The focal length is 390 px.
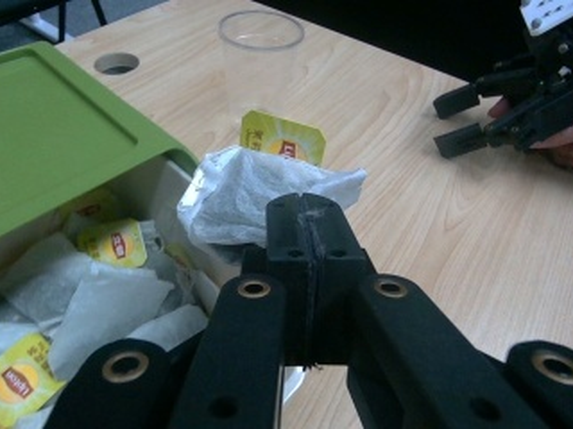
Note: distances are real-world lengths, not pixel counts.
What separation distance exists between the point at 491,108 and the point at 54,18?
187.7 centimetres

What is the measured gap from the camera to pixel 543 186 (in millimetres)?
362

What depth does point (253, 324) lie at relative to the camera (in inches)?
2.53

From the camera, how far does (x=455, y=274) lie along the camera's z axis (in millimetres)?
292

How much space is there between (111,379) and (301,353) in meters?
0.042

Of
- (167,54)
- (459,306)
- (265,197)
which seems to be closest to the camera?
(265,197)

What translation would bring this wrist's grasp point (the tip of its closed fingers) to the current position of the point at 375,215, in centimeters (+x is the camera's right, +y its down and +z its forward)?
(6.9, -0.7, 20.7)

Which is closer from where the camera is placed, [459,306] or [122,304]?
[122,304]

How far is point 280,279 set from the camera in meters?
0.081

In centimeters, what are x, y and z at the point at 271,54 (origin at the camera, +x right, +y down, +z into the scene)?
(-1.2, -12.4, 30.1)

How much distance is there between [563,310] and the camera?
0.918 feet

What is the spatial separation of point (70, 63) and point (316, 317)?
19.0cm

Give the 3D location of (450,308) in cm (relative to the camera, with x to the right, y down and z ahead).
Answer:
(11.2, 6.5, 27.2)

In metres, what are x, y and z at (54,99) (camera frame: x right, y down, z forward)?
(-0.110, -0.055, 0.177)

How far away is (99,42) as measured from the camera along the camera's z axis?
0.461 meters

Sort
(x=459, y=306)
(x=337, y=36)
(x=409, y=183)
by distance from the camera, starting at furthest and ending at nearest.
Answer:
1. (x=337, y=36)
2. (x=409, y=183)
3. (x=459, y=306)

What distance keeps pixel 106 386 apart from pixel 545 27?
1.211ft

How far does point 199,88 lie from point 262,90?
11.4cm

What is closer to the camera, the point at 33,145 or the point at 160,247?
the point at 33,145

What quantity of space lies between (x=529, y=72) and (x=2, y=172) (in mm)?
406

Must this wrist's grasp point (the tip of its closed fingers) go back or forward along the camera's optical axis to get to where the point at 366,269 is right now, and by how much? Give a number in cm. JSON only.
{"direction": "back", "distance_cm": 3.0}

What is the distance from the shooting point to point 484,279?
0.291 meters

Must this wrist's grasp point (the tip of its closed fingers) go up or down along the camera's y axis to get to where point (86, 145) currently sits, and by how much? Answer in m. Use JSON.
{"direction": "up", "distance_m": 0.036}

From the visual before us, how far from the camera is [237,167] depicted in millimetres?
126

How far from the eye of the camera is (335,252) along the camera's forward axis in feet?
0.276

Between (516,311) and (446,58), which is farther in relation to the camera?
(446,58)

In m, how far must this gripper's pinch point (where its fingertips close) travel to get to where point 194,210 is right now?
0.033
